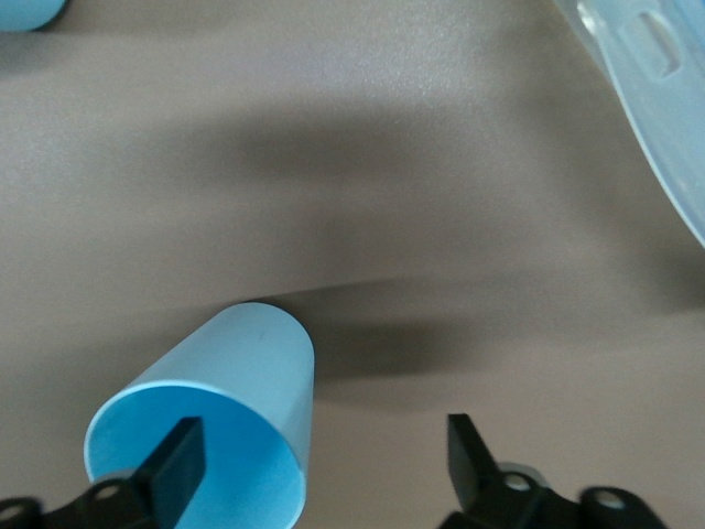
Along the camera's viewing axis, the spot at pixel column 597, row 281 is 0.198 m out.
Relative to the camera, the spot at pixel column 125, row 176 sits at a depth of 0.194 m.
The spot at pixel column 565, row 255 is at a depth of 0.195 m.
In this image, the depth of the spot at pixel column 555, row 204 is roughly 0.187 m.
